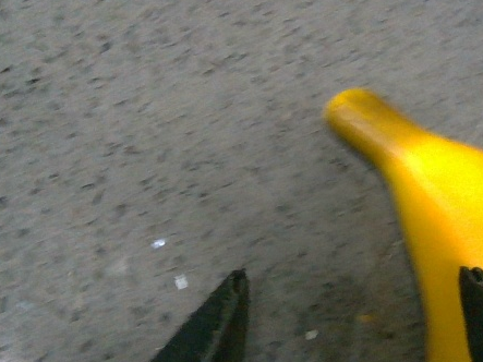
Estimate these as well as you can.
Prompt: left/right + up/down from the tool axis to the banana at (477, 231)
Answer in cm. Round it. Reply in plain English.
Response: You'd go 4 cm to the right and 0 cm up.

